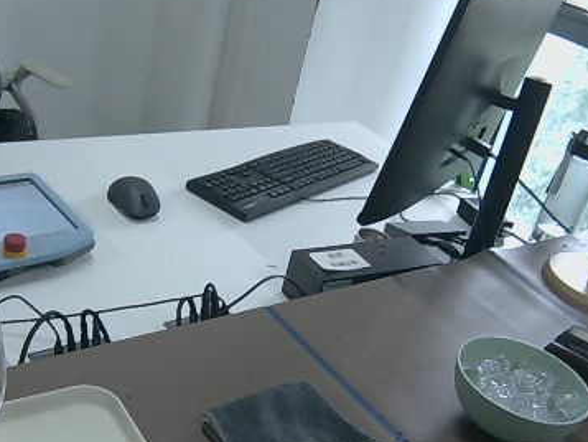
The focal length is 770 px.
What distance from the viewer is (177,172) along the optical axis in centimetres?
140.5

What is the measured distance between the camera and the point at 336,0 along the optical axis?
7.902ft

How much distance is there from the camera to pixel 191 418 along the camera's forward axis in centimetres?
68.4

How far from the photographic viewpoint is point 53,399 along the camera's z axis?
654 millimetres

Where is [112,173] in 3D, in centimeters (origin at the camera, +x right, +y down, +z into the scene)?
(-31.8, -8.2, 133.7)

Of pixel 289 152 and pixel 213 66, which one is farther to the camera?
pixel 213 66

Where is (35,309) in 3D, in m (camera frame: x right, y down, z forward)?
(-0.323, 0.110, 0.939)

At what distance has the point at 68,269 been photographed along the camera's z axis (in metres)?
1.04

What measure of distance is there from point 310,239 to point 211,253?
19.0cm

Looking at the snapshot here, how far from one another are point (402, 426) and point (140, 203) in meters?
0.63

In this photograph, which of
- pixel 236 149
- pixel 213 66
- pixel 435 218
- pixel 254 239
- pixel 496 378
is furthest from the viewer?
pixel 213 66

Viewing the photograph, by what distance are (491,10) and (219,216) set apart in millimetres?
543

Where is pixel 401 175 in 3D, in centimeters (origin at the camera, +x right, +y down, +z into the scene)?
(14.2, -6.0, 103.5)

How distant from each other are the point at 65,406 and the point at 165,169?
2.612ft

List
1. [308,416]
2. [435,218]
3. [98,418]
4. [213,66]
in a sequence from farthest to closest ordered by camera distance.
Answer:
[213,66], [435,218], [308,416], [98,418]

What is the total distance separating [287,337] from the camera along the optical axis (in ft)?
2.73

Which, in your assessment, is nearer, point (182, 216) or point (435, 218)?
point (182, 216)

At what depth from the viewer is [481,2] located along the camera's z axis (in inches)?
36.83

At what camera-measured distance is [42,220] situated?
109.2 centimetres

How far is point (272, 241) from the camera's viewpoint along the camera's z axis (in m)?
1.25

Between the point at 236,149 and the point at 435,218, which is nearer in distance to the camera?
the point at 435,218

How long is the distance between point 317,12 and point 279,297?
4.884 ft

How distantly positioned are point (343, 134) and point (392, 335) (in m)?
0.93
